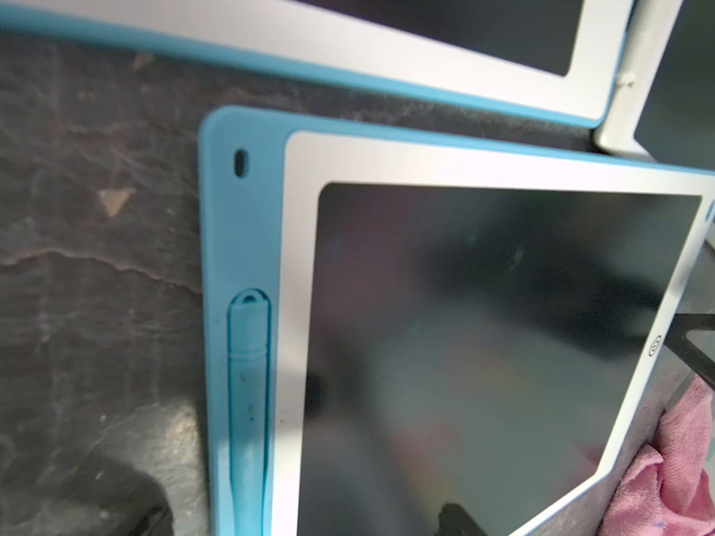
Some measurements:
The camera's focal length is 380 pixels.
Query: Tap the white tablet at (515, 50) on its side nearest the stylus. Does it scoot right or left as the camera sees it?
Result: right
Query: Were the white tablet swapped with the stylus, would the white tablet move toward the left side of the frame?
Result: yes
Query: If fog creeps into the image from the bottom edge, which of the white tablet or the stylus is swallowed first?
Result: the stylus
Query: To centre the pink cloth at (658, 527) in the next shot, should the wrist yaw left or right?
Result: right
Query: To set a sponge in the same half of the image as the pink cloth at (658, 527), should the robot put it in the left or right half?
Result: right
